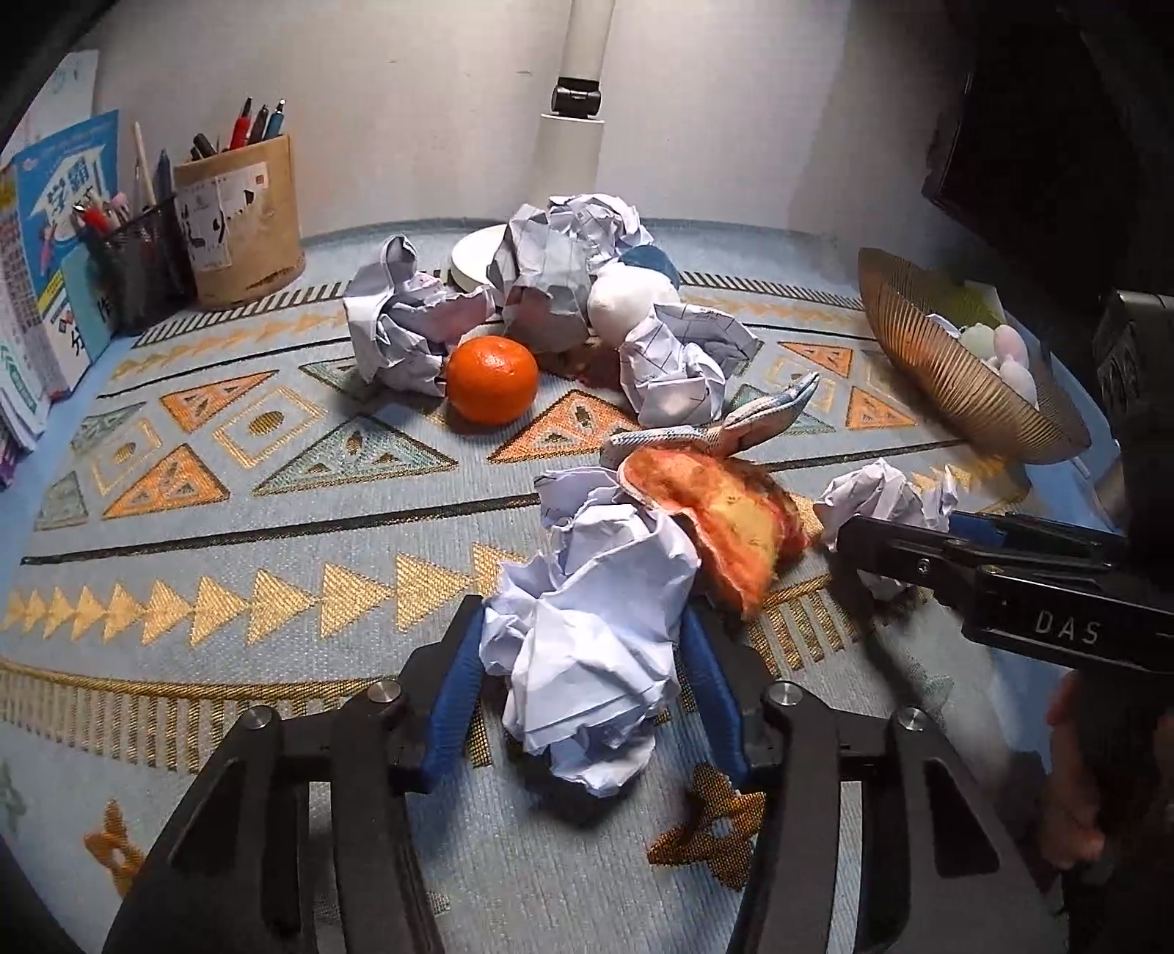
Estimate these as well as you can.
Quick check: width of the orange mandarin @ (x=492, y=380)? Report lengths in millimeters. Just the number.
37
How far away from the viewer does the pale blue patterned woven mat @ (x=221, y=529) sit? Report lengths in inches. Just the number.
5
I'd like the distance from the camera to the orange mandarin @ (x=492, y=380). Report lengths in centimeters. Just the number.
17
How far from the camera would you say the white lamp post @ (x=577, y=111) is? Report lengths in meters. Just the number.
0.23
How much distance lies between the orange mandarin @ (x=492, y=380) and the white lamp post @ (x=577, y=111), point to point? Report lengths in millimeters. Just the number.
228
